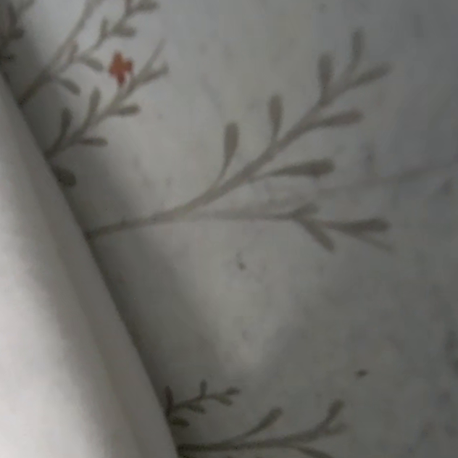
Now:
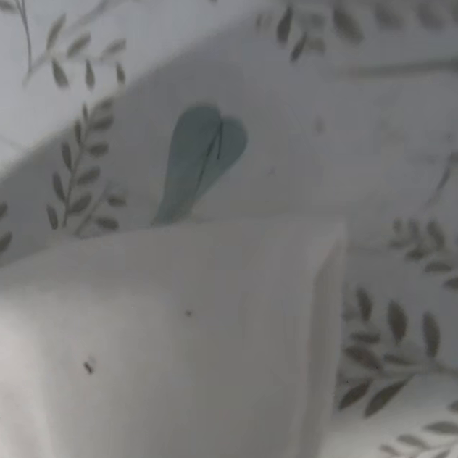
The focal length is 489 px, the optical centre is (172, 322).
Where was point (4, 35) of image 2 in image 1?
out of view
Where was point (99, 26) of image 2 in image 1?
out of view
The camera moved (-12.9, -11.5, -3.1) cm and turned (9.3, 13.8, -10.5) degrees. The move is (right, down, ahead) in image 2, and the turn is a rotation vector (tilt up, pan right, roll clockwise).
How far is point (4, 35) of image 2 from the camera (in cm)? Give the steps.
In image 1: out of view, so can't triangulate
Depth ≈ 13.6 cm
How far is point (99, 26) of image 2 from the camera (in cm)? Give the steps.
In image 1: out of view, so can't triangulate
Depth ≈ 12.7 cm
